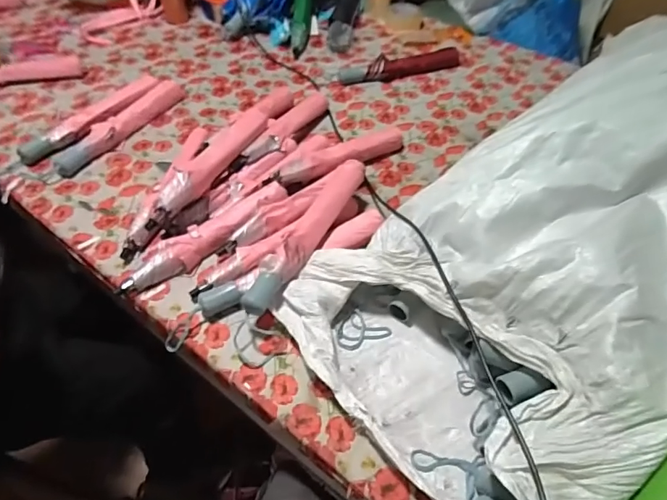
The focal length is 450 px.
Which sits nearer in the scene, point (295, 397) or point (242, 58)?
point (295, 397)

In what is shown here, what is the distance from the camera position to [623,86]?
66.6 cm

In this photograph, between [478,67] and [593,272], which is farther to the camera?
[478,67]

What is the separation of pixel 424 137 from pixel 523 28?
0.618m

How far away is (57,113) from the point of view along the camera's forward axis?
0.997 m

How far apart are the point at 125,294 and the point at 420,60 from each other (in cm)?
90.2

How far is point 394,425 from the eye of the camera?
58.1 centimetres

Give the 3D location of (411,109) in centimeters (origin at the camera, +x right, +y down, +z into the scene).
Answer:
(18.5, -33.3, 106.9)

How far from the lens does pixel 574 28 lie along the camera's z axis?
1312mm

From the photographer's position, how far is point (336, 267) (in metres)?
0.681

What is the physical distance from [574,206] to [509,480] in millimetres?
400

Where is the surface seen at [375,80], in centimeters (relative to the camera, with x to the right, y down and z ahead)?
(10.6, -42.3, 112.1)

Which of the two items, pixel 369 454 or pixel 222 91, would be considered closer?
pixel 369 454

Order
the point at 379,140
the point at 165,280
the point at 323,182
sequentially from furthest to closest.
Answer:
the point at 379,140 → the point at 323,182 → the point at 165,280

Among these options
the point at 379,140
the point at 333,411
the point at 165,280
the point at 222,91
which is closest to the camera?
the point at 333,411

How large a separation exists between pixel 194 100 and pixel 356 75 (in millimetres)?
391

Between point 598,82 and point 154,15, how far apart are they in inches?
46.63

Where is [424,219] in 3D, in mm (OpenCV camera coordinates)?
(144, -47, 710)

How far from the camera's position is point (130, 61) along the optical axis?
1145mm

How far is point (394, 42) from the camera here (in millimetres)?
1240

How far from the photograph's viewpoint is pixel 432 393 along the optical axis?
2.024ft

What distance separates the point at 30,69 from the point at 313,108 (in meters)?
0.672

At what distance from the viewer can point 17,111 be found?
3.182 ft
